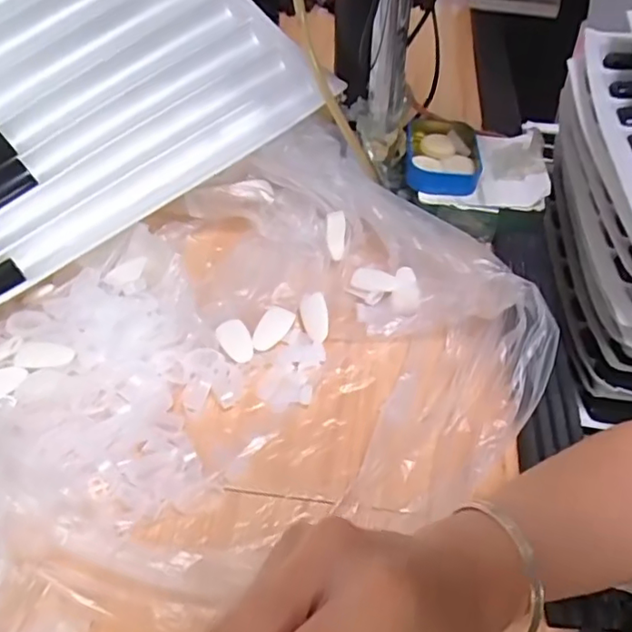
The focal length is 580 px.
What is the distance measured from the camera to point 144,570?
1.103 ft

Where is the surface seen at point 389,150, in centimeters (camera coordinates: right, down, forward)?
(7.2, -16.4, 57.2)

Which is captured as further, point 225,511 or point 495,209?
point 495,209

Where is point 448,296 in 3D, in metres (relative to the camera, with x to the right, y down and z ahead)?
(0.107, -0.016, 0.466)

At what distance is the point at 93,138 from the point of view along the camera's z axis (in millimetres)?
571

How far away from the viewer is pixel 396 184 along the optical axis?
1.883ft

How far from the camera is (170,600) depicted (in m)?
0.329

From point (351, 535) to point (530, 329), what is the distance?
0.292 m

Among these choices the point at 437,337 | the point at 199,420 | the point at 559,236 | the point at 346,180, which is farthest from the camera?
the point at 559,236

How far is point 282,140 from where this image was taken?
551mm

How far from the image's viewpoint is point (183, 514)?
0.377m

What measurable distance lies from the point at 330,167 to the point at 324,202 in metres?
0.035

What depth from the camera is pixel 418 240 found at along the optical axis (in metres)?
0.505

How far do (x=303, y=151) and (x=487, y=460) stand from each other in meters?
0.327

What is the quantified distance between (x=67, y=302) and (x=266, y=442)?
0.206 m

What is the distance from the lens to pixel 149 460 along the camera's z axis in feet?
1.275

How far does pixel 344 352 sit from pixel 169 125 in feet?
0.909

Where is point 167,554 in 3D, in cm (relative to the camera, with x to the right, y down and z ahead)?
(-8.8, 14.1, 34.1)

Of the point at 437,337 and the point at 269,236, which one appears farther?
the point at 269,236

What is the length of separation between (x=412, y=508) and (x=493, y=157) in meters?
0.376

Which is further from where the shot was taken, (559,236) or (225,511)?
(559,236)

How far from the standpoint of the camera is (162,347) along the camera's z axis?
45.8 centimetres

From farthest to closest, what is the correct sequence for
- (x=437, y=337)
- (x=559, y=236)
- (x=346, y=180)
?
(x=559, y=236) > (x=346, y=180) > (x=437, y=337)
